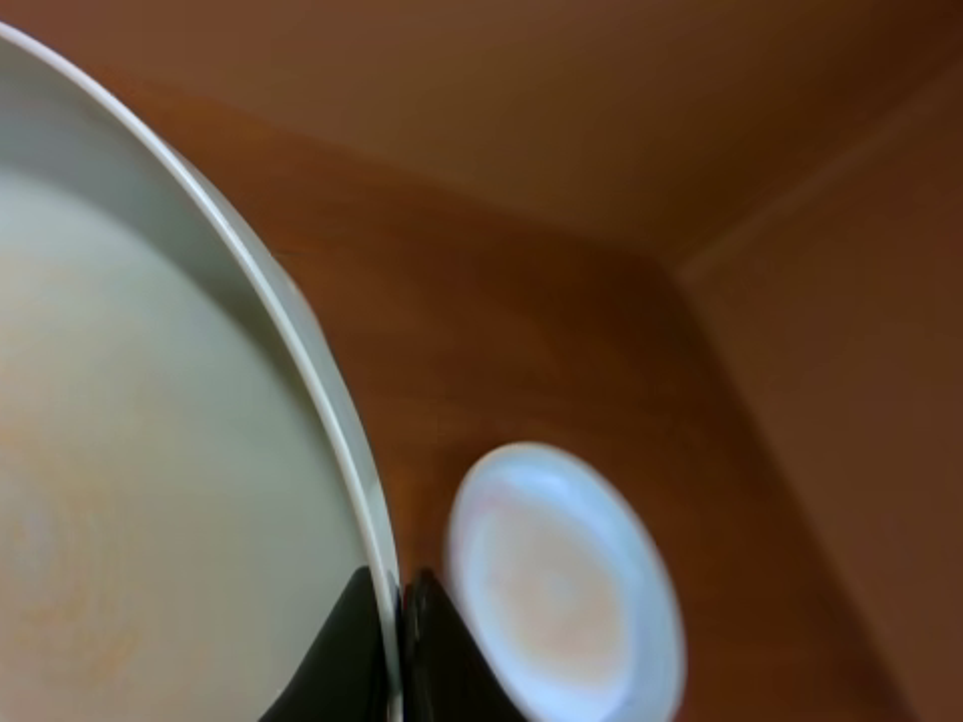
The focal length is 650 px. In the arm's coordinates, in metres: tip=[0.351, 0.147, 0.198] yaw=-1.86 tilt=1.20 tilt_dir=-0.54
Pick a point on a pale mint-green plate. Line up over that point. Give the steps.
Pale mint-green plate: pixel (21, 442)
Going straight down, the gripper lands at: (281, 658)
Error right in the image ≈ -0.055 m
Error up in the image ≈ 0.039 m
Image right, in the arm's axes = (cos(yaw), sin(yaw)) = (cos(-1.86), sin(-1.86)) = (-0.285, -0.958)
Image up, in the arm's axes = (-sin(yaw), cos(yaw)) = (0.958, -0.285)
Move = error right * image right + error up * image up = -0.055 * (-0.285, -0.958) + 0.039 * (0.958, -0.285) = (0.053, 0.042) m
Target = tip + move = (0.351, 0.147) + (0.053, 0.042) = (0.404, 0.189) m
Length of the move = sqrt(0.053^2 + 0.042^2) = 0.068 m
Lined up to begin with (within 0.02 m)? 0.068 >= 0.02, so no
